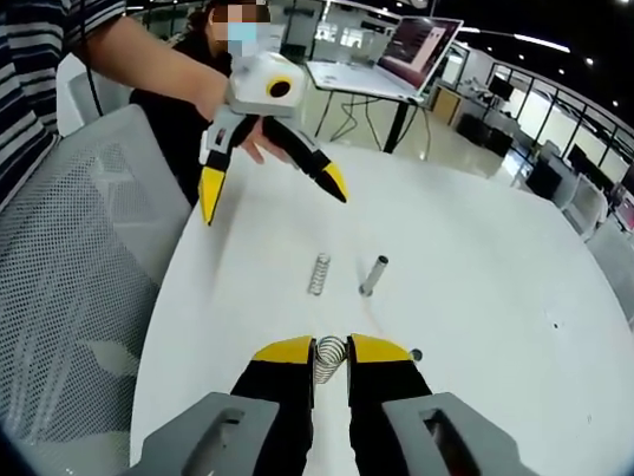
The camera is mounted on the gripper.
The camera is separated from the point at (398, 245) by 34.7 centimeters.
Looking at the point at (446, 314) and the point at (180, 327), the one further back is the point at (446, 314).
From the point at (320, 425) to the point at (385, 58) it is 91.2 centimeters.
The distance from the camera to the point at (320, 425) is 16.8 centimeters.
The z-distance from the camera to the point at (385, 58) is 64.4 centimeters.
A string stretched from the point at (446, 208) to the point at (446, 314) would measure 25.7 centimeters.
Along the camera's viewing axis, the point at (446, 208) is 45.1 centimeters out.
